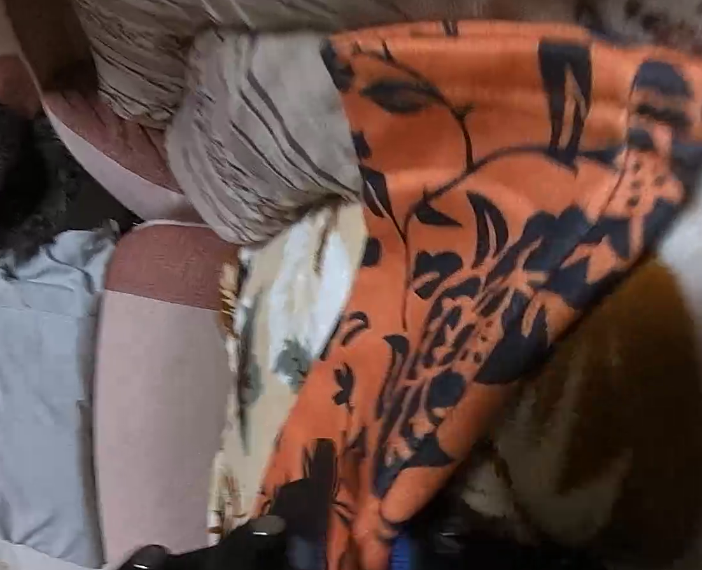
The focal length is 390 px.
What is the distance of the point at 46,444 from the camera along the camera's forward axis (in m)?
0.476

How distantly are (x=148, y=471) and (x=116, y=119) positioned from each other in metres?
0.473

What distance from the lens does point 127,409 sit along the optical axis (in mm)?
451

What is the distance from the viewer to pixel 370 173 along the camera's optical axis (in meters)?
0.133

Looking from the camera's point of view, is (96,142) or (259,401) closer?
(259,401)

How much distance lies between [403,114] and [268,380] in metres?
0.226

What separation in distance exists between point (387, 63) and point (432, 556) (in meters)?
0.124

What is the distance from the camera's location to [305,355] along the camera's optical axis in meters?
0.230

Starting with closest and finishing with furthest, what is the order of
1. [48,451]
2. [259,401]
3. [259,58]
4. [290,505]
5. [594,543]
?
[594,543] < [290,505] < [259,58] < [259,401] < [48,451]

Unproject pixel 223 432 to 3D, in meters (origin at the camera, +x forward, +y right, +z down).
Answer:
(0.462, -0.167, 0.187)

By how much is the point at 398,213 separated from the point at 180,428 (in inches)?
17.76

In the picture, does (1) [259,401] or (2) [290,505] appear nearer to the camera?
(2) [290,505]

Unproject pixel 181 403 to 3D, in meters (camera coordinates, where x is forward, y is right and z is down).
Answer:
(0.454, -0.220, 0.147)

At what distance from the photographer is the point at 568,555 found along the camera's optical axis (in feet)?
0.188

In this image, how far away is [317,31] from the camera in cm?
13.0

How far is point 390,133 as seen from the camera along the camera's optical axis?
0.382 feet

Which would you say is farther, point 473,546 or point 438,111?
point 438,111

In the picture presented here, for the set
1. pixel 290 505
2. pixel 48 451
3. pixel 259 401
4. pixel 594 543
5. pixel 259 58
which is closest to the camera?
pixel 594 543

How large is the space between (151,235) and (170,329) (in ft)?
0.467

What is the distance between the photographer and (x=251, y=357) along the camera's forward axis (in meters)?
0.336

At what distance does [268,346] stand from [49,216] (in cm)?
52.6

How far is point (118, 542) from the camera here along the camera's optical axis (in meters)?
0.442

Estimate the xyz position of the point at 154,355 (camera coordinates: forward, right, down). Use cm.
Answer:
(45.5, -25.3, 8.4)
